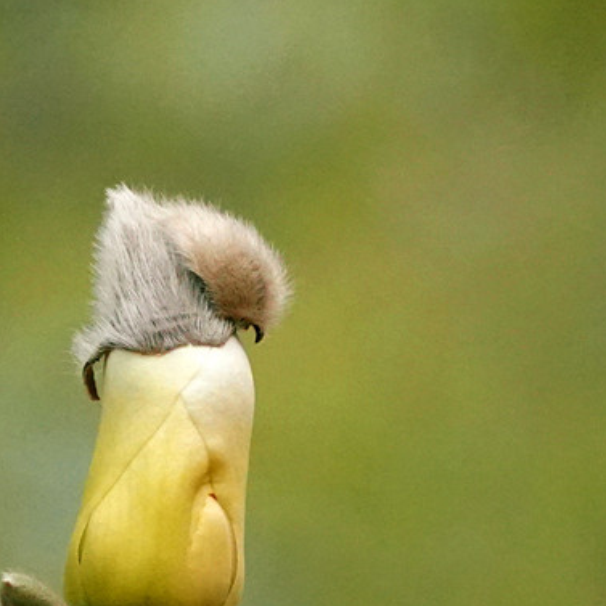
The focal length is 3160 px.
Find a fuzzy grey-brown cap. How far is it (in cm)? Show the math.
Position in the image: (177, 278)
Edges: (94, 291), (282, 262)
Size in the image = sqrt((282 - 94)^2 + (291 - 262)^2) = 190 px
Actual size ≈ 2.0 cm
Distance from the camera = focal length * actual size / size in the image = 3160 * 2.0 / 190 = 33.3 cm
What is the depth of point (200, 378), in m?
0.332
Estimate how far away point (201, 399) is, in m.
0.331
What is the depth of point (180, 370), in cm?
33.2
